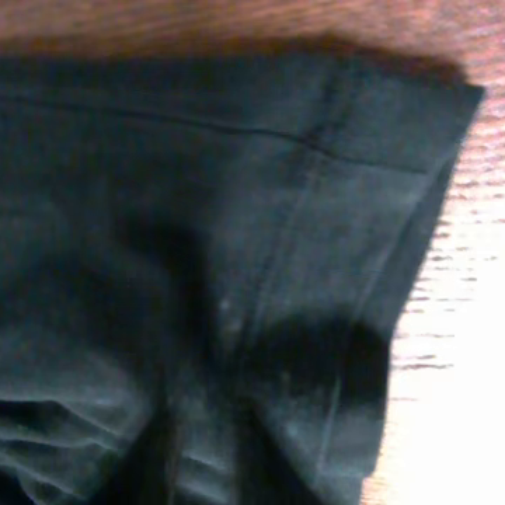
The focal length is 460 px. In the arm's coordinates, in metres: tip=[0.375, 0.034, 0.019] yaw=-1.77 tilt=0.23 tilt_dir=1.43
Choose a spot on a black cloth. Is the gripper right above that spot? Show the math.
Black cloth: pixel (90, 250)
Where the gripper would land: (222, 357)
Error right in the image ≈ -0.035 m
Error up in the image ≈ 0.023 m
Image right, in the arm's axes = (cos(yaw), sin(yaw)) = (cos(-1.77), sin(-1.77)) = (-0.198, -0.980)
Image up, in the arm's axes = (-sin(yaw), cos(yaw)) = (0.980, -0.198)
Move = error right × image right + error up × image up = -0.035 × (-0.198, -0.980) + 0.023 × (0.980, -0.198) = (0.029, 0.030) m
Goal = tip + move = (0.375, 0.034) + (0.029, 0.030) = (0.404, 0.064) m
Distance to move = √(0.029² + 0.030²) = 0.042 m
Lined up (within 0.02 m)? 0.042 ≥ 0.02, so no
